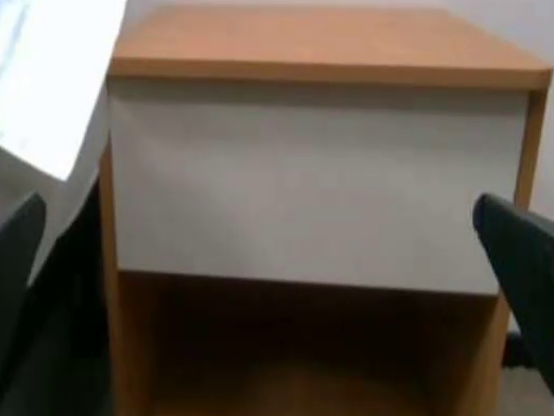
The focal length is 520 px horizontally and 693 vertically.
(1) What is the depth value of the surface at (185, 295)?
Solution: 33.2 in
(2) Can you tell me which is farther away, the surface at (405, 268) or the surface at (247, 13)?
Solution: The surface at (247, 13)
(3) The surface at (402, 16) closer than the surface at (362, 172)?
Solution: No
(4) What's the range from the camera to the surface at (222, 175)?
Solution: 18.6 in
